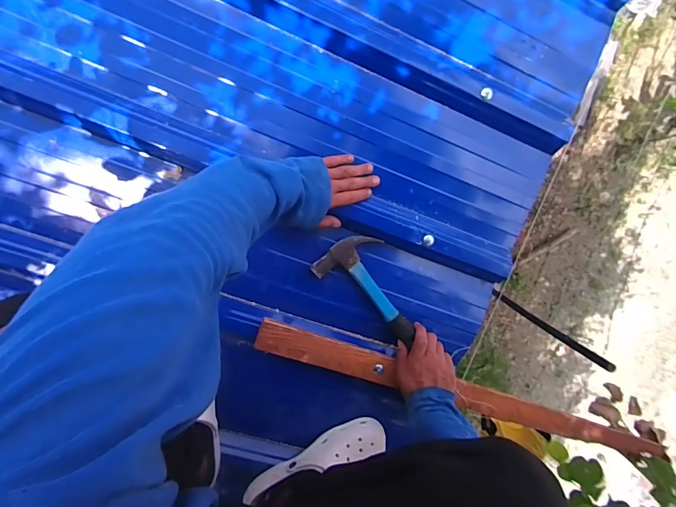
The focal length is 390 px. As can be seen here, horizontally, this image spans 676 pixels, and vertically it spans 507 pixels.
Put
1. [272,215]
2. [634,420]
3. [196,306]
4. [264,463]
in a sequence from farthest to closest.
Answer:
[634,420] → [264,463] → [272,215] → [196,306]

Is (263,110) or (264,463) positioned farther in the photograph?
(264,463)

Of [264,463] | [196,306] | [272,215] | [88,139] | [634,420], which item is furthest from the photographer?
[634,420]

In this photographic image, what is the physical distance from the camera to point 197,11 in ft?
1.870

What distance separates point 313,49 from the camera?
0.605 metres

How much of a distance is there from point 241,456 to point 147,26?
72.3cm

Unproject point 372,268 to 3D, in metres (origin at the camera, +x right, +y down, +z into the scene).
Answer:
(0.062, 0.026, 0.685)

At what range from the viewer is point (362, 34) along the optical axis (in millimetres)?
583

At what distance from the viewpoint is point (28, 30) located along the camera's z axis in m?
0.547

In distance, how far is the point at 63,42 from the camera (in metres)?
0.554

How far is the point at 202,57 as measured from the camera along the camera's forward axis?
1.896ft

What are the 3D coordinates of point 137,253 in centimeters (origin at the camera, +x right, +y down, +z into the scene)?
(-14.1, 0.0, 27.1)

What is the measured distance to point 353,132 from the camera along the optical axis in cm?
63.3

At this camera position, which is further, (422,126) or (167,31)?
(422,126)

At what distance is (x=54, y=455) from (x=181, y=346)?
0.112 metres

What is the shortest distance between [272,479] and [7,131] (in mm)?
701

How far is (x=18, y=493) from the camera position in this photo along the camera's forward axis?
0.139 m

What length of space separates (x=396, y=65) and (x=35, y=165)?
1.882ft

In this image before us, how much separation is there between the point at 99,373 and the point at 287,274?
0.473m

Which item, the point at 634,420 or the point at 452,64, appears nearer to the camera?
the point at 452,64

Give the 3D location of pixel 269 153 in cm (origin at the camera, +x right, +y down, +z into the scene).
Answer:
(-11.1, -16.3, 62.7)

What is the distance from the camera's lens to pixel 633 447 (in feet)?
2.725

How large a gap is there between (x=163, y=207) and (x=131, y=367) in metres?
0.162
